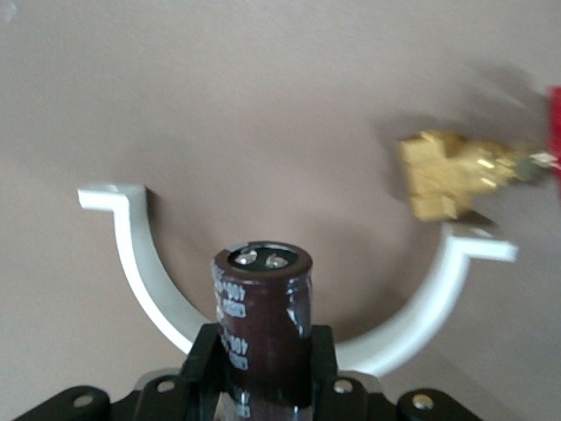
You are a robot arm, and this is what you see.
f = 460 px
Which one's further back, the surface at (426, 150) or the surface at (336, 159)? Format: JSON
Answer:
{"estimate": "surface at (336, 159)"}
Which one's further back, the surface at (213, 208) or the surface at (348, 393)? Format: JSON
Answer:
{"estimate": "surface at (213, 208)"}
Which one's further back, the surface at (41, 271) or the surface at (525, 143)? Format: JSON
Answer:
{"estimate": "surface at (41, 271)"}
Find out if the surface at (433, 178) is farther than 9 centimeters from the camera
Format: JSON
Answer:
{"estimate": true}
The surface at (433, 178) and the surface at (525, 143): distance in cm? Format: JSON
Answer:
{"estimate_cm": 4.8}
